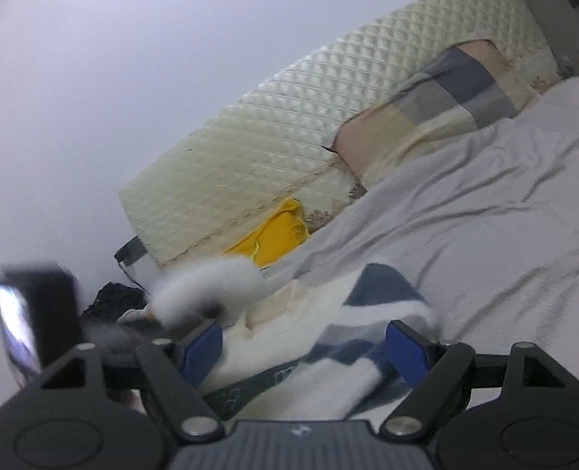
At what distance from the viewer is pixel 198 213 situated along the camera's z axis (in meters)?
1.273

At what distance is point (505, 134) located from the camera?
71.4cm

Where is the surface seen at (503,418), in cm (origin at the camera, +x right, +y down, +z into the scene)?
(4.1, 3.5, 5.0)

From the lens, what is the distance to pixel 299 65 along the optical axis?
1.116m

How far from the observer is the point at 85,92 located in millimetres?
1244

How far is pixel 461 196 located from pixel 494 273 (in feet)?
0.920

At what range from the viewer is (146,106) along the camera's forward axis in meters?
1.255

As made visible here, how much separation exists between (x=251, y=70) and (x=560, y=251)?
1169 millimetres

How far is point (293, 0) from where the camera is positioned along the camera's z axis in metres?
1.103

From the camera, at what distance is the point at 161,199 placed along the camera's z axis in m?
1.284

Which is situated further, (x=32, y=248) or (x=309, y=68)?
(x=32, y=248)

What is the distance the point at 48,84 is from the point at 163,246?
98.2 centimetres

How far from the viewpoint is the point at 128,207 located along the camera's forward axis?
1.314 meters

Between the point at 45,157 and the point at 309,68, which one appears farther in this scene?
the point at 45,157

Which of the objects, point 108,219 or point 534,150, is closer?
point 534,150

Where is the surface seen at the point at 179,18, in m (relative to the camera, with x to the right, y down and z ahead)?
(-0.444, -0.861, 1.144)

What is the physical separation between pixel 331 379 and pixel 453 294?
7.47 inches

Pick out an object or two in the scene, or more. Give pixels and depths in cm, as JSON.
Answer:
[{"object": "grey sheet", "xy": [508, 216], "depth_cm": 47.9}]
